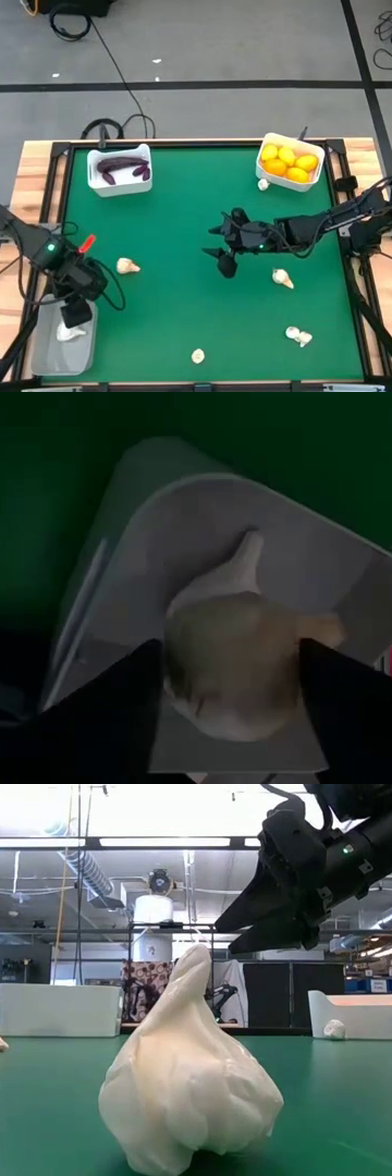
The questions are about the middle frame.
**Work out how far the cream garlic bulb seen at (233, 665) is from the camera's viewpoint.
(A) 2 centimeters
(B) 10 centimeters
(C) 5 centimeters
(D) 3 centimeters**
B

